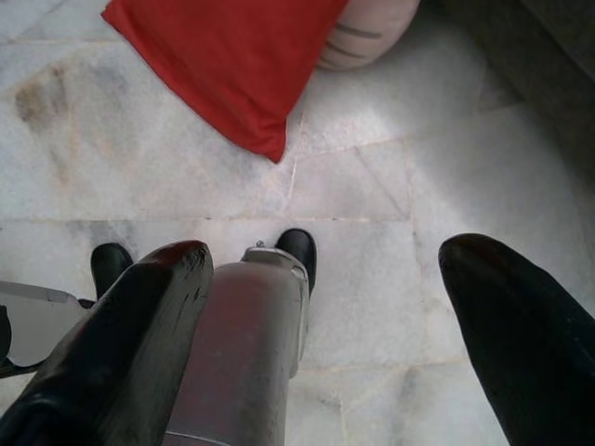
please estimate depth for point <112, 300>
About 0.067 m
please estimate depth for point <255, 236>
About 0.632 m
please estimate depth for point <167, 72>
About 0.613 m
please estimate depth for point <356, 240>
About 0.627 m
please estimate depth for point <82, 92>
About 0.651 m
